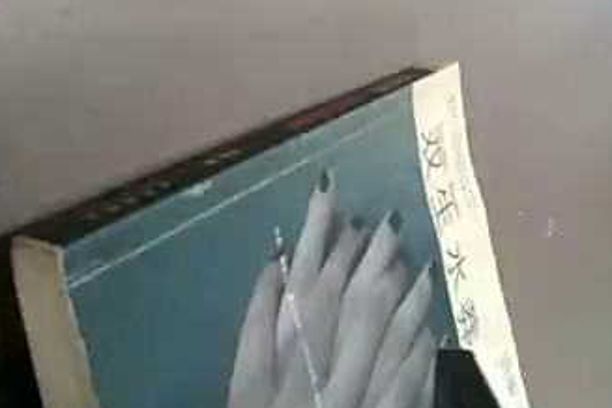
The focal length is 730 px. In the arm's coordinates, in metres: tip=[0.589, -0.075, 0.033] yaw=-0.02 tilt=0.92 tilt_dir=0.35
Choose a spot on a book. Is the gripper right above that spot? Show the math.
Book: at (238, 315)
Going straight down, the gripper lands at: (229, 361)
Offset right in the image ≈ 0.003 m
Offset up in the image ≈ 0.009 m
Image right, in the arm's axes = (cos(yaw), sin(yaw)) = (cos(-0.02), sin(-0.02)) = (1.000, -0.020)
Image up, in the arm's axes = (-sin(yaw), cos(yaw)) = (0.020, 1.000)
Move = offset right * image right + offset up * image up = 0.003 * (1.000, -0.020) + 0.009 * (0.020, 1.000) = (0.003, 0.009) m
New position = tip + move = (0.589, -0.075) + (0.003, 0.009) = (0.592, -0.066) m
Length of the move = sqrt(0.003^2 + 0.009^2) = 0.009 m
Lined up (within 0.02 m)? 0.009 < 0.02, so yes
